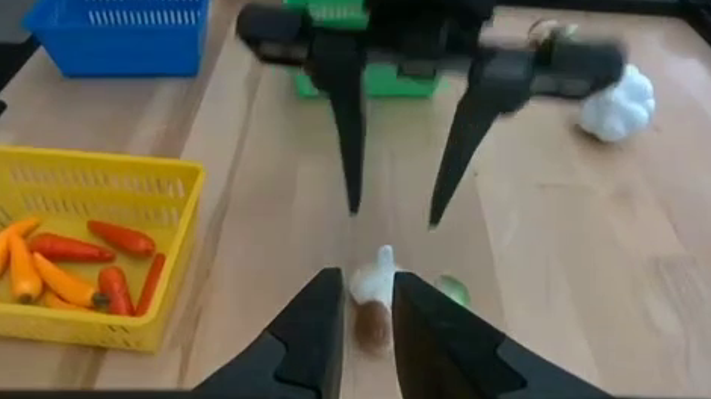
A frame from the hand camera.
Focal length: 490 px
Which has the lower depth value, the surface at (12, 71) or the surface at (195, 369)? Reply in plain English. It looks like the surface at (195, 369) is nearer.
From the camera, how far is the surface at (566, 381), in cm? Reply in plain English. 6.3 centimetres, roughly.
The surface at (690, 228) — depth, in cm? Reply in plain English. 37.5 centimetres.
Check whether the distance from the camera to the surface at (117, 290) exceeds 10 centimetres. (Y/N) Y
